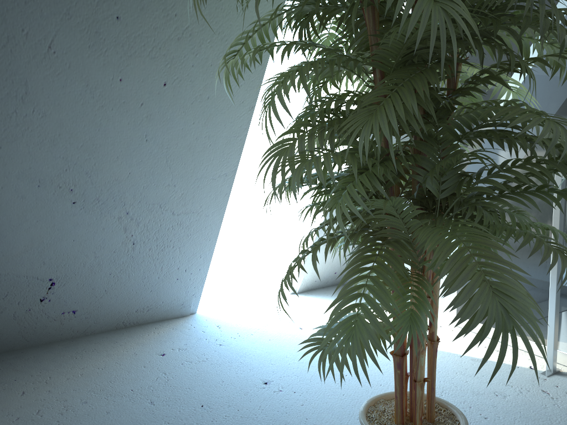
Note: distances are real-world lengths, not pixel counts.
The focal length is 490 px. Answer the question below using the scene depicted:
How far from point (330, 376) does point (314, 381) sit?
3.4 inches

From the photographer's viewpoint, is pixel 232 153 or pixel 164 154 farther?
pixel 232 153

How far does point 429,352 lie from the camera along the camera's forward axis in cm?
128

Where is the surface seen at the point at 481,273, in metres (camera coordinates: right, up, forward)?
(0.34, -0.10, 0.84)

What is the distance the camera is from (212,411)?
186 cm

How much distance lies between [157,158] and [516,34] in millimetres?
1460

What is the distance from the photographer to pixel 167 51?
175cm

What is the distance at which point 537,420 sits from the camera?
1.75 m

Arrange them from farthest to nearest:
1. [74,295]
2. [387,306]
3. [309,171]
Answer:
[74,295]
[387,306]
[309,171]

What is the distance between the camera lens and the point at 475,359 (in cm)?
225

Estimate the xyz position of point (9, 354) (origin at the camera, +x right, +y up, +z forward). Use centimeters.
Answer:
(-137, -71, 245)

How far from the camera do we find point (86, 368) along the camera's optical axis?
89.2 inches

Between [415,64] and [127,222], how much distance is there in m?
1.56

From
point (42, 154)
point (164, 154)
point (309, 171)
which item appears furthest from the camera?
point (164, 154)

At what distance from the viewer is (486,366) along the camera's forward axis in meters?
2.18

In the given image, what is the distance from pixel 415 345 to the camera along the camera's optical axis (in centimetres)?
106

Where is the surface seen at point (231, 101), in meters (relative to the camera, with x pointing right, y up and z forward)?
(-0.21, 0.46, 2.02)

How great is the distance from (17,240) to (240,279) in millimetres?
1712

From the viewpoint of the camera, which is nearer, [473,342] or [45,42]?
[473,342]

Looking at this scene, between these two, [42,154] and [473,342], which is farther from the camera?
[42,154]

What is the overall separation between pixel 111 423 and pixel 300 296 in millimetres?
1667

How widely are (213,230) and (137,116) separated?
82 cm

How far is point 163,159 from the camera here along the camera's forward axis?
2.07m
